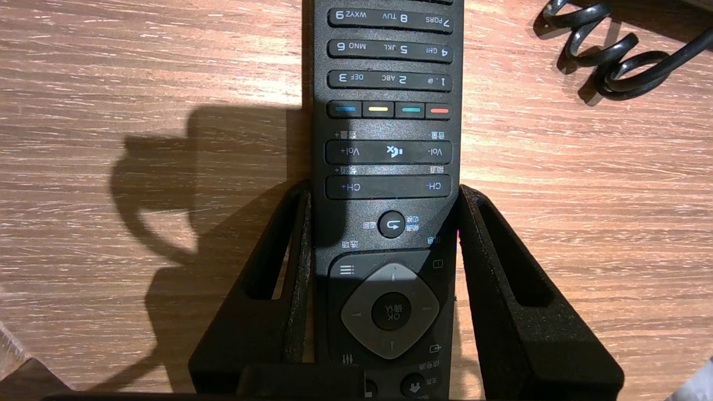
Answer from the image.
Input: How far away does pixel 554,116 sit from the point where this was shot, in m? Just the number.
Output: 0.139
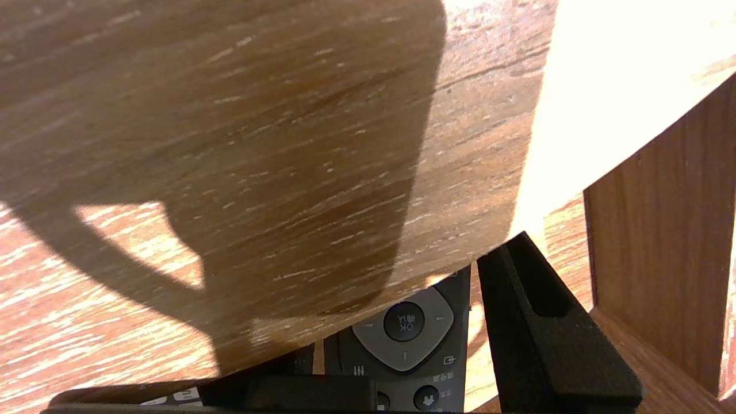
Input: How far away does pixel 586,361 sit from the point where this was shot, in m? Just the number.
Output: 0.055
